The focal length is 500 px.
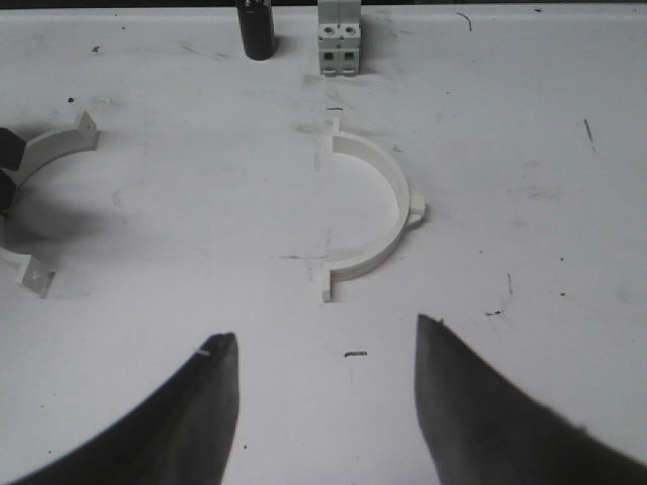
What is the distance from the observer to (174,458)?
71 mm

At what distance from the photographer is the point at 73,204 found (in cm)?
39.1

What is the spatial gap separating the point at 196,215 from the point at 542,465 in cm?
34.6

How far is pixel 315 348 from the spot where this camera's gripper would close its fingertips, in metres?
0.219

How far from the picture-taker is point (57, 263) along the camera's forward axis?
1.203 feet

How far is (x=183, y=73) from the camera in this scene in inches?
18.01

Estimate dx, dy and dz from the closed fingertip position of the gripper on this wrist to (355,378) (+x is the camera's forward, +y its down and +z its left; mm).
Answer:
(203, 63, -19)

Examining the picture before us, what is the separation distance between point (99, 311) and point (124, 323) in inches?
0.84

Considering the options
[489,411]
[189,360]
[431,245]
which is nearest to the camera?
[489,411]

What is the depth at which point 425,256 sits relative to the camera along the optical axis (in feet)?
1.186

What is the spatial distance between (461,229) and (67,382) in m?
0.290

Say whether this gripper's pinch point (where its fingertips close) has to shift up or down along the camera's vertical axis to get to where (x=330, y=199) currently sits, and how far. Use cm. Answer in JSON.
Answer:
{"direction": "up", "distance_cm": 5.6}

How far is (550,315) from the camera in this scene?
33.6 cm

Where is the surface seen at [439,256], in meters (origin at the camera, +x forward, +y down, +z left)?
(0.361, 0.018, -0.086)

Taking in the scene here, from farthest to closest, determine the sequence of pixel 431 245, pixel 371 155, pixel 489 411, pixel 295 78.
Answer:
pixel 295 78
pixel 371 155
pixel 431 245
pixel 489 411

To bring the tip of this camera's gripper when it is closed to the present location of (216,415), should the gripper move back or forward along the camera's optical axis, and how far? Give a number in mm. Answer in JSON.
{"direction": "back", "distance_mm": 23}

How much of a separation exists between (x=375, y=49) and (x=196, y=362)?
42.4cm

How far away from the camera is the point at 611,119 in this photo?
41.7cm

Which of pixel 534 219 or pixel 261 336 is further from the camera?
pixel 534 219

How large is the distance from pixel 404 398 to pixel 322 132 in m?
0.222

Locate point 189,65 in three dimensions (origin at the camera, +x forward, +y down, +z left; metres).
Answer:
(0.462, -0.153, 0.121)

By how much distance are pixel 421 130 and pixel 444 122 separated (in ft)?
0.071

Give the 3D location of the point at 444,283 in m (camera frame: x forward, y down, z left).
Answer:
(0.350, 0.037, -0.087)

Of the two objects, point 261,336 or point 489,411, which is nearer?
point 489,411

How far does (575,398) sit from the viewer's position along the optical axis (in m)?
0.309

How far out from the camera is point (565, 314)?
1.102 feet
